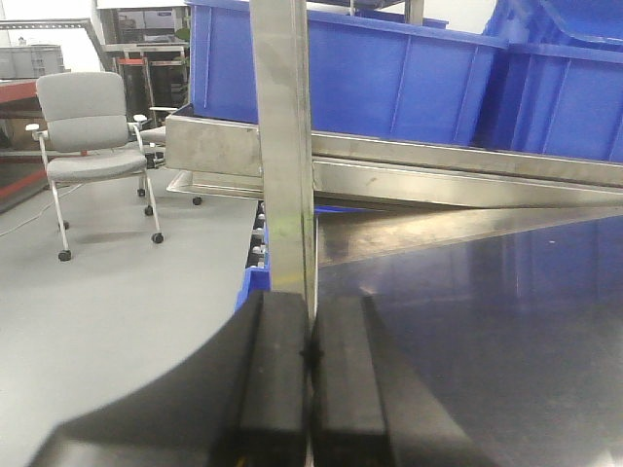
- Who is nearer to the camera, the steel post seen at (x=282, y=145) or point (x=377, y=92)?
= steel post seen at (x=282, y=145)
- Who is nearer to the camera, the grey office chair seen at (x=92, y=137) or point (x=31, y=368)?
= point (x=31, y=368)
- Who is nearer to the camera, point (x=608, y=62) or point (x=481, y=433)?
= point (x=481, y=433)
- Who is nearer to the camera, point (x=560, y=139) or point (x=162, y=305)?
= point (x=560, y=139)
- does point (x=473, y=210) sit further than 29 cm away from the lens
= Yes.
